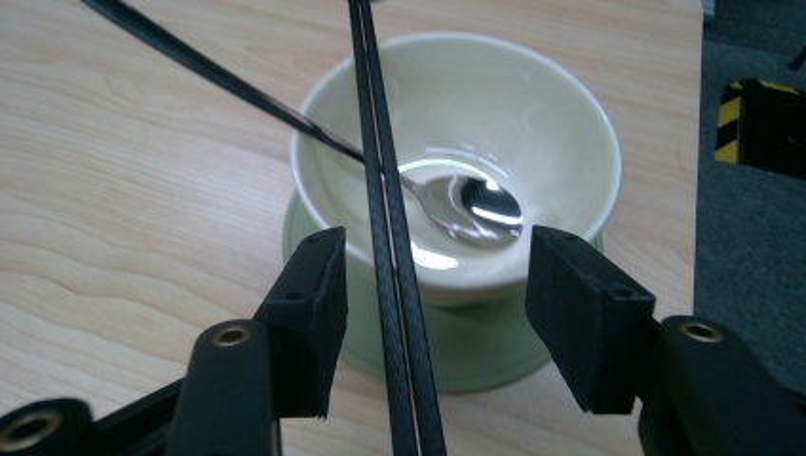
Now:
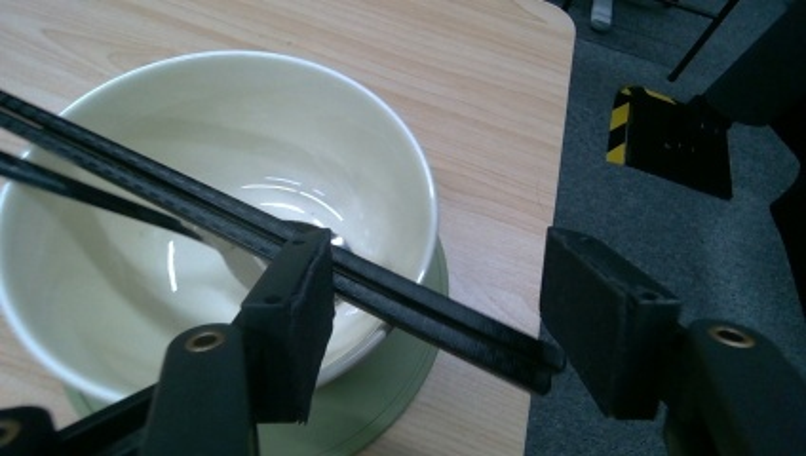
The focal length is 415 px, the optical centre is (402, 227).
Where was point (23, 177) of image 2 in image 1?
[306, 126]
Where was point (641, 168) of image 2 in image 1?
[758, 166]
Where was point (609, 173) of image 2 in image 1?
[719, 173]
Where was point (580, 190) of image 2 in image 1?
hidden
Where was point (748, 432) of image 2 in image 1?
on the gripper
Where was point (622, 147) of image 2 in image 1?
[733, 144]
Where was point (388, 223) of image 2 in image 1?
[559, 172]
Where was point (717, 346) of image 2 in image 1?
on the gripper
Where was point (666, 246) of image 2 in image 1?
[795, 250]
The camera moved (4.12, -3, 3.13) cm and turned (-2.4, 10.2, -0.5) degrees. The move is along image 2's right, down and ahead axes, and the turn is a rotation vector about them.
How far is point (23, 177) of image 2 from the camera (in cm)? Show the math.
In image 1: (306, 126)
Lens distortion: small
Without the rotation = (306, 126) rotated by (2.4, -10.2, 0.5) degrees = (223, 99)
Shift in x = 223 - 23 = 200 px
Pixels from centre = 223 - 402 = -179 px
Depth = (focal length · move right - pixels from centre · move ahead) / shift = (415 · 4.12 - (-179) · 3.13) / 200 = (1709.8 - (-560.27)) / 200 = 2270.07 / 200 = 11.4 cm
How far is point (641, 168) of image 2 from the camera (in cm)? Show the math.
In image 1: (758, 166)
Lens distortion: small
Without the rotation = (758, 166) rotated by (2.4, -10.2, 0.5) degrees = (648, 159)
Shift in y = 159 - 168 = -9 px, too small to triangulate
Estimated depth ≈ 112.3 cm
